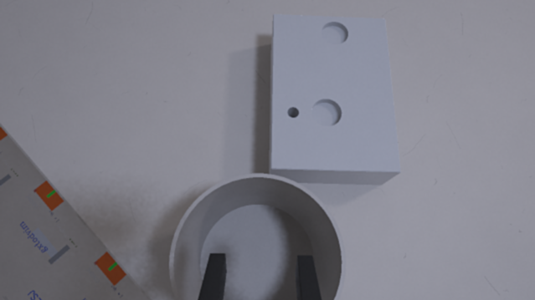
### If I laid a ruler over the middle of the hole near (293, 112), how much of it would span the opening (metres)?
0.008 metres

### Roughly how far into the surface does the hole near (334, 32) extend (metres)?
0.005 metres

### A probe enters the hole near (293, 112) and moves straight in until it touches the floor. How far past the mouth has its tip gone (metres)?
0.014 metres

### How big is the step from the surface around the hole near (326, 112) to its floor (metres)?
0.006 metres

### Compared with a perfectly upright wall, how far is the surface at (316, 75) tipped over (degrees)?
90°

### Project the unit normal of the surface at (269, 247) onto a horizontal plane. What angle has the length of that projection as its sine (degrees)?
0°

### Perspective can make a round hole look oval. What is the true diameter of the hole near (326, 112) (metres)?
0.021 metres

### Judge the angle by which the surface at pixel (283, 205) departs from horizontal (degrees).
87°

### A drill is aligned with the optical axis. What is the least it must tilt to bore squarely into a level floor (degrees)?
20°

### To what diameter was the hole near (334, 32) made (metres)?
0.020 metres

